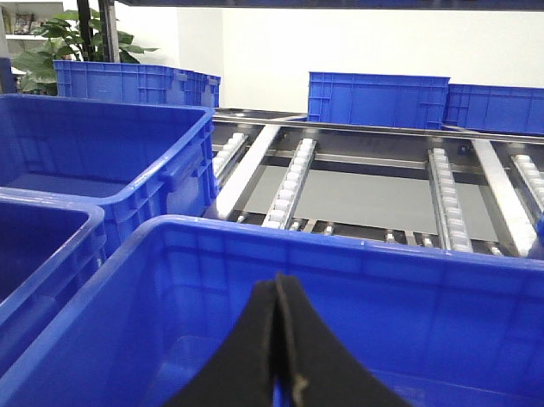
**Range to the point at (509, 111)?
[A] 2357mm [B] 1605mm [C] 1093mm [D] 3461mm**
[B]

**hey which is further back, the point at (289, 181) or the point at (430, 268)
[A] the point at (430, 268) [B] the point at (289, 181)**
[B]

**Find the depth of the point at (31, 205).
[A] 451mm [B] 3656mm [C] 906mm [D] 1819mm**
[A]

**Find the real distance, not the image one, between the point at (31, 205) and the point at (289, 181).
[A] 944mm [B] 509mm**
[B]

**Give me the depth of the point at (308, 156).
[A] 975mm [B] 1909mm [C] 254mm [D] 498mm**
[A]

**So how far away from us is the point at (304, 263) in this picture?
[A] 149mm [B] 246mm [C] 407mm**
[C]

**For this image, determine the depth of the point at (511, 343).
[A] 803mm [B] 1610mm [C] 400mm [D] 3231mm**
[C]

